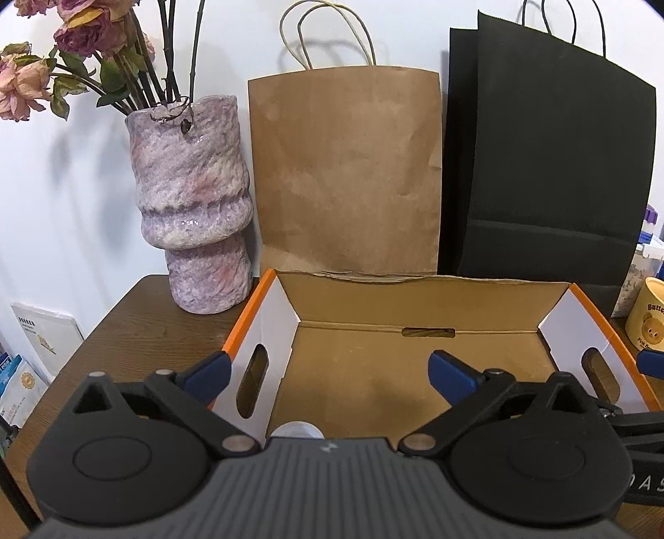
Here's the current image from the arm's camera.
<question>Which has the larger depth value, point (393, 523) or point (511, 151)?</question>
<answer>point (511, 151)</answer>
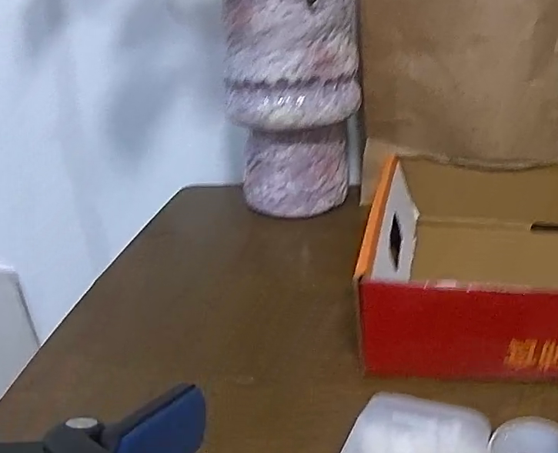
<question>Which has the larger depth value, point (322, 294) or point (255, 237)?</question>
<answer>point (255, 237)</answer>
